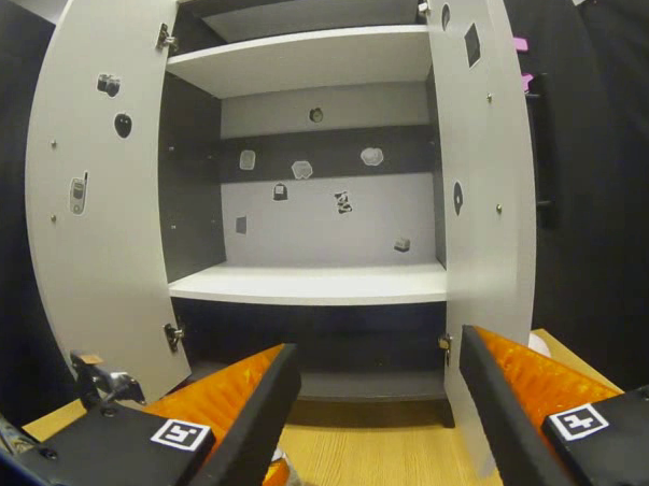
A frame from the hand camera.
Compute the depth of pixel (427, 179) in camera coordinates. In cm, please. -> 74.0 cm
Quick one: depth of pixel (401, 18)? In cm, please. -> 59.8 cm
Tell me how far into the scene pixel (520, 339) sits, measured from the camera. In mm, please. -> 224 mm
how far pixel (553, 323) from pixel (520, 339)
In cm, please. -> 93.4 cm
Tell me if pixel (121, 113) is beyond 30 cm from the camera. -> Yes
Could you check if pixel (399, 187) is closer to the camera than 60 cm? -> No
